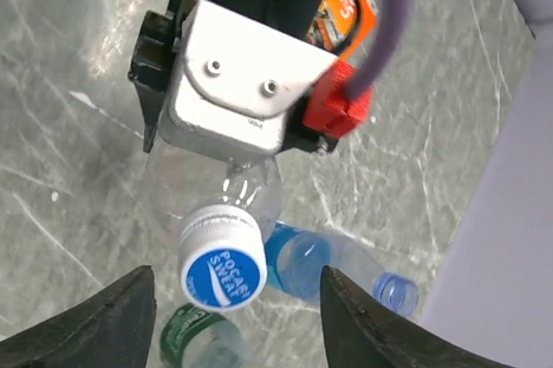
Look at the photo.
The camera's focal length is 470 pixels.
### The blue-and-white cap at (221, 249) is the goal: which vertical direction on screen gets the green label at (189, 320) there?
up

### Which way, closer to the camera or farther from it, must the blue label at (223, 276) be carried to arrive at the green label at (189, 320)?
farther

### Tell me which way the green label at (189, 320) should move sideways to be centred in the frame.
right

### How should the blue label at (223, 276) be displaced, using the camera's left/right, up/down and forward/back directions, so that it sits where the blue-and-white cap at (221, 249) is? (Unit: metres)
left by 0.001, up by 0.009 and back by 0.002

